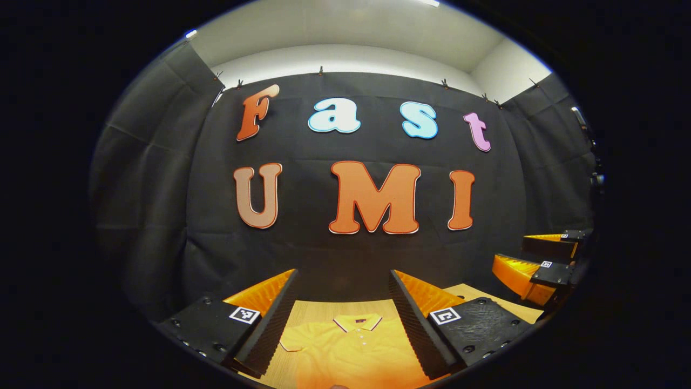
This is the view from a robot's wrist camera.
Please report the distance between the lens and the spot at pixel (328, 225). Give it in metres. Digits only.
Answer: 0.690
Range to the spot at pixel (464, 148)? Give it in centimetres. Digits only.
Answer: 73.5
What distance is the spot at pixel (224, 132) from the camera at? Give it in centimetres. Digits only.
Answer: 70.5
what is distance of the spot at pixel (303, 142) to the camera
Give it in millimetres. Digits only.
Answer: 705
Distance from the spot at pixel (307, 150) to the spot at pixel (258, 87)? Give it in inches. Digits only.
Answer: 24.6
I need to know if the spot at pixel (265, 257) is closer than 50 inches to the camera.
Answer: yes
